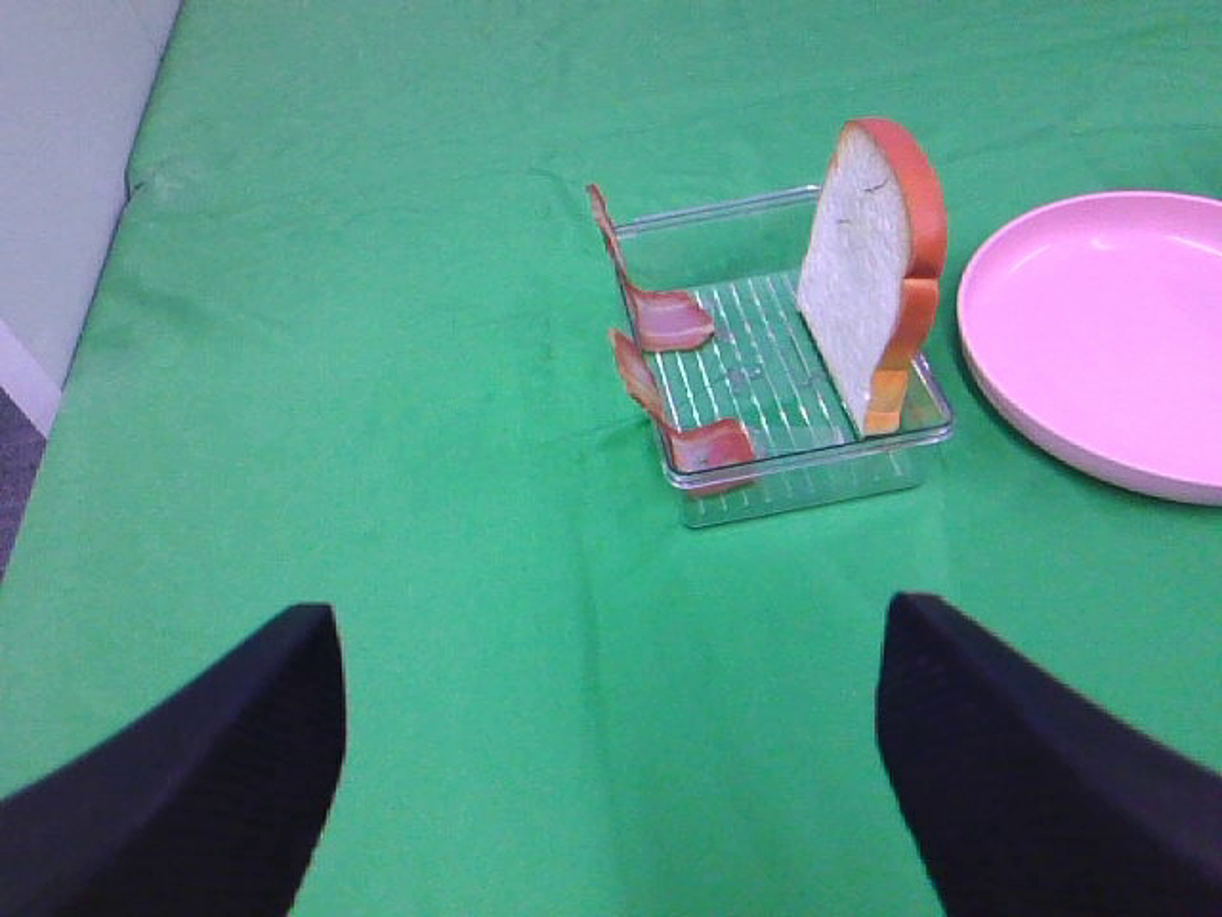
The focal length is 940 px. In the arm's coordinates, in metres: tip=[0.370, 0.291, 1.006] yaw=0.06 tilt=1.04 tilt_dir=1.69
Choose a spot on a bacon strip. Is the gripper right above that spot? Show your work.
Bacon strip: pixel (669, 316)
Going straight down, the gripper lands: below the image
Error right in the image ≈ 0.014 m
Error up in the image ≈ 0.341 m
Image right, in the arm's axes = (cos(yaw), sin(yaw)) = (cos(0.06), sin(0.06)) = (0.998, 0.060)
Image up, in the arm's axes = (-sin(yaw), cos(yaw)) = (-0.060, 0.998)
Move = error right × image right + error up × image up = 0.014 × (0.998, 0.060) + 0.341 × (-0.060, 0.998) = (-0.006, 0.341) m
Goal = tip + move = (0.370, 0.291) + (-0.006, 0.341) = (0.364, 0.632) m
Length of the move = √((-0.006)² + 0.341²) = 0.341 m
Lined up (within 0.02 m)? 0.341 ≥ 0.02, so no
